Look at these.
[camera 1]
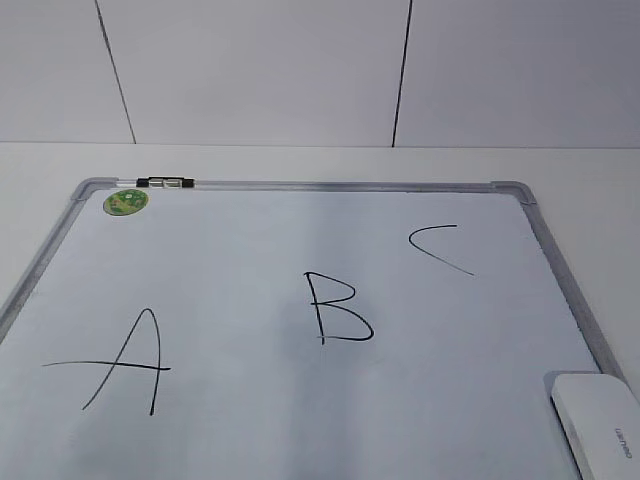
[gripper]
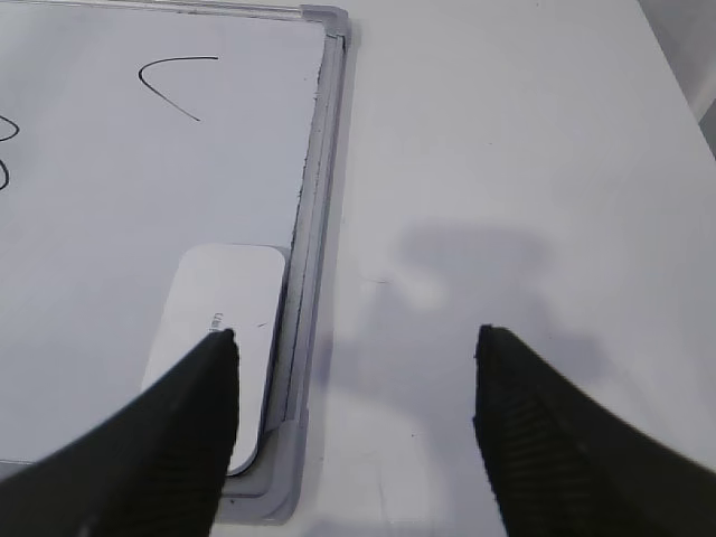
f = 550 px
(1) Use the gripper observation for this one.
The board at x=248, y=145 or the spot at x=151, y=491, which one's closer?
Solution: spot at x=151, y=491
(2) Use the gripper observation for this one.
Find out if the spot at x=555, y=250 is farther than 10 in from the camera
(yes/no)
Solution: yes
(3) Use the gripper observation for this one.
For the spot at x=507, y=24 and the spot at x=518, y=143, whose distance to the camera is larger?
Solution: spot at x=507, y=24
